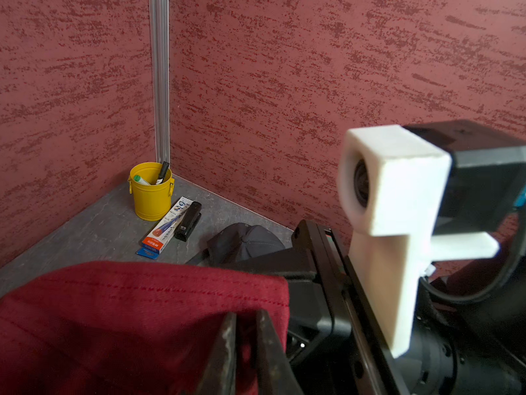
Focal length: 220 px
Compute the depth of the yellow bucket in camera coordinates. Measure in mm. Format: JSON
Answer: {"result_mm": 551}
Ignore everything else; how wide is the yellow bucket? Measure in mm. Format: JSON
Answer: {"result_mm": 103}
